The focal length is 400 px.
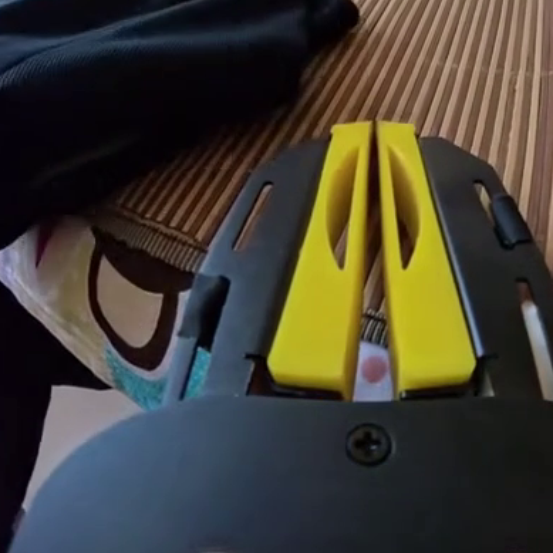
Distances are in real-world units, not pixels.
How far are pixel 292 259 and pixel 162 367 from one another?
122mm

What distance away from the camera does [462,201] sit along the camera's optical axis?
0.083 m

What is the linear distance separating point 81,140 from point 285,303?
0.527ft

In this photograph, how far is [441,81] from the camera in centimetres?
18.0

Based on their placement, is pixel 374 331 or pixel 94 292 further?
pixel 94 292

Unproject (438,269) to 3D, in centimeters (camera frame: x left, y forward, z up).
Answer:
(-3.1, 7.5, 0.0)

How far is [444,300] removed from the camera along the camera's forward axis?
0.071 meters

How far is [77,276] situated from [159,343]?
0.241ft

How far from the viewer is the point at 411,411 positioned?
55 millimetres

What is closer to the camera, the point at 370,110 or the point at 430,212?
the point at 430,212

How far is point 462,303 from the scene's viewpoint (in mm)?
70

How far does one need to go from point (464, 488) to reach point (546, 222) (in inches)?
4.89

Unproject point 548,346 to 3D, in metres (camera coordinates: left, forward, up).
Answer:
(-0.047, 0.062, -0.016)

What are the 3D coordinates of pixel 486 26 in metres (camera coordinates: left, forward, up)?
(-0.127, 0.184, 0.147)

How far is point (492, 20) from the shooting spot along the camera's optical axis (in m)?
0.184

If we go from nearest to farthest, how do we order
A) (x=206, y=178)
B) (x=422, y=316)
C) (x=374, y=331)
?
1. (x=422, y=316)
2. (x=374, y=331)
3. (x=206, y=178)

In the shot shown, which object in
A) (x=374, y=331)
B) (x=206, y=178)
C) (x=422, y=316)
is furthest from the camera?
(x=206, y=178)

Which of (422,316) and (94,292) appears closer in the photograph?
(422,316)

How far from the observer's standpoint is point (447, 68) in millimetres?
182

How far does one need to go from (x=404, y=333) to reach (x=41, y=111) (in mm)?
186

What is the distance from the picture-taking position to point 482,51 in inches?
7.02

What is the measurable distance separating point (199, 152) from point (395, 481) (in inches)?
7.62

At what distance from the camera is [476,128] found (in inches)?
6.34
